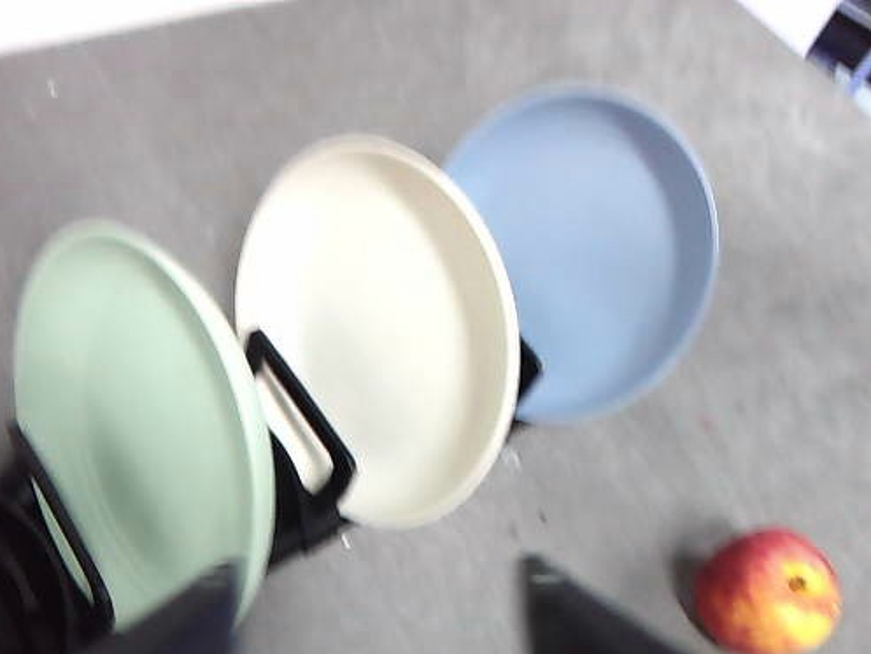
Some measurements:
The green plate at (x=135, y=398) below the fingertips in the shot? No.
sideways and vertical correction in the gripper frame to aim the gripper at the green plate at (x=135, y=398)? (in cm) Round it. Move the gripper 12 cm left and 6 cm down.
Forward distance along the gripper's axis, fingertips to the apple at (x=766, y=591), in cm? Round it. Around 27 cm forward.
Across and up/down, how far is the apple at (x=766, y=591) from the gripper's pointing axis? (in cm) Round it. The in-plane displacement from the gripper axis to the apple at (x=766, y=591) amounts to 22 cm right and 17 cm down.
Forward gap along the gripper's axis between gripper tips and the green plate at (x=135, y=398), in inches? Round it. That'd be 10 in.
